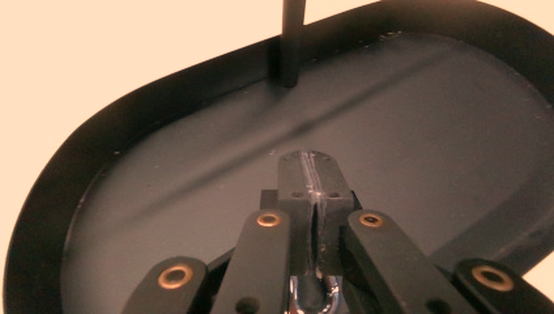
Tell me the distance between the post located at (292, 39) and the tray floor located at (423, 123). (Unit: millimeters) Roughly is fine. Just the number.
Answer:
93
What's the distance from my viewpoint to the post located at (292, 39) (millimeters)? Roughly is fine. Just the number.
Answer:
150
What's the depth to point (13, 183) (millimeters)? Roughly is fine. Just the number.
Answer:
146
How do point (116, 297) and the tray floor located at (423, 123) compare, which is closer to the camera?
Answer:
point (116, 297)
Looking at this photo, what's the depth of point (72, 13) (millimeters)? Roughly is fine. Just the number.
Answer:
209
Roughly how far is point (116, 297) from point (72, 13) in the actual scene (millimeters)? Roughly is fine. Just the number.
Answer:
206
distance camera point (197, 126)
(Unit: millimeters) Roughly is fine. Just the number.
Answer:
162
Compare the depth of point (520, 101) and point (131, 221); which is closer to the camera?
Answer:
point (131, 221)
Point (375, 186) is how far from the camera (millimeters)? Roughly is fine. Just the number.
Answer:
149
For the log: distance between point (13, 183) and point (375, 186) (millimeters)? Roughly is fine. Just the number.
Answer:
189
